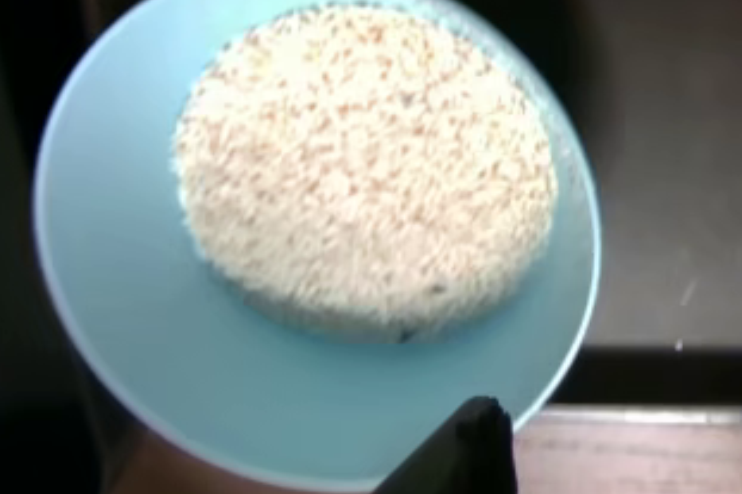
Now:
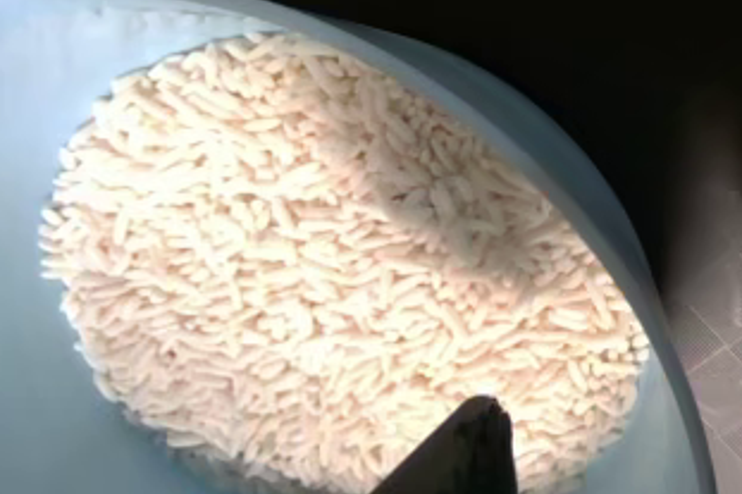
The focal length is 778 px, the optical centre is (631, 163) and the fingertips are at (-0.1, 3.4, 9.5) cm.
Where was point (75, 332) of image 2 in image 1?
[184, 211]
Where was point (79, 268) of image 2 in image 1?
[193, 162]
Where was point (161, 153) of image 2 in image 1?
[257, 81]
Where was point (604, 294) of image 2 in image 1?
[531, 153]
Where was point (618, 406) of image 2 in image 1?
[541, 229]
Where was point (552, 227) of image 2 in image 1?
[499, 111]
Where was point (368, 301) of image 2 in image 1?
[386, 167]
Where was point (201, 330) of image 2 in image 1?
[273, 200]
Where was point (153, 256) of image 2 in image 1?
[245, 150]
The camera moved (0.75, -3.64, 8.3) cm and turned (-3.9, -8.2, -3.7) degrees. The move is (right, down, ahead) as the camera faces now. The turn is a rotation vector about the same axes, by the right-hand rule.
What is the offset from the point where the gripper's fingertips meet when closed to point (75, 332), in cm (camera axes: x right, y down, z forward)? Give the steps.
Same point in image 1: (184, 211)
Lens distortion: small
Without the rotation = (184, 211) rotated by (3.9, 8.2, 3.7) degrees = (322, 133)
Disparity in x = 322 − 75 = 247 px
Pixels from centre = 322 − 631 = -309 px
Depth = (focal length × move right − pixels from centre × move ahead) ÷ disparity = (778 × 0.75 − (-309) × 8.3) ÷ 247 = (583.5 − (-2564.7)) ÷ 247 = 3148.2 ÷ 247 = 12.7 cm
Right of the camera = (x − centre x) × depth ÷ focal length = (75 − 631) × 12.7 ÷ 778 = -9.1 cm
Down from the camera = (y − centre y) × depth ÷ focal length = (332 − 163) × 12.7 ÷ 778 = 2.8 cm
Offset = (right, down, depth) − fingertips = (-9.1, 2.8, 12.7) − (-0.1, 3.4, 9.5) = (-9.0, -0.6, 3.2) cm
If I closed now, would that point be between the fingertips? no
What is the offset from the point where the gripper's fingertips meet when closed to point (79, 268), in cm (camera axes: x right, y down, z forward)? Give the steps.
Same point in image 1: (193, 162)
Lens distortion: small
Without the rotation = (193, 162) rotated by (3.9, 8.2, 3.7) degrees = (331, 88)
Disparity in x = 331 − 79 = 252 px
Pixels from centre = 331 − 631 = -300 px
Depth = (focal length × move right − pixels from centre × move ahead) ÷ disparity = (778 × 0.75 − (-300) × 8.3) ÷ 252 = (583.5 − (-2490)) ÷ 252 = 3073.5 ÷ 252 = 12.2 cm
Right of the camera ≈ -8.8 cm
Down from the camera ≈ 1.7 cm
Offset = (right, down, depth) − fingertips = (-8.8, 1.7, 12.2) − (-0.1, 3.4, 9.5) = (-8.7, -1.7, 2.7) cm
If I closed now, would that point be between the fingertips? no
